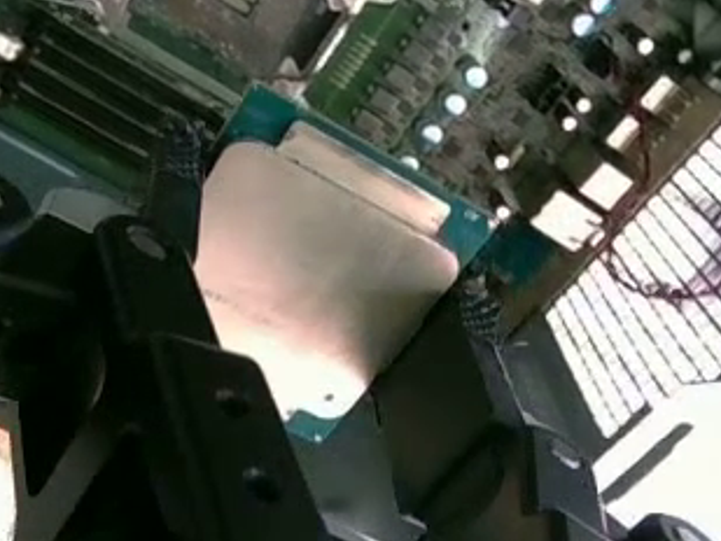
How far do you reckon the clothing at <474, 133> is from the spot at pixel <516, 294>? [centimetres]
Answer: I can't spot any clothing.
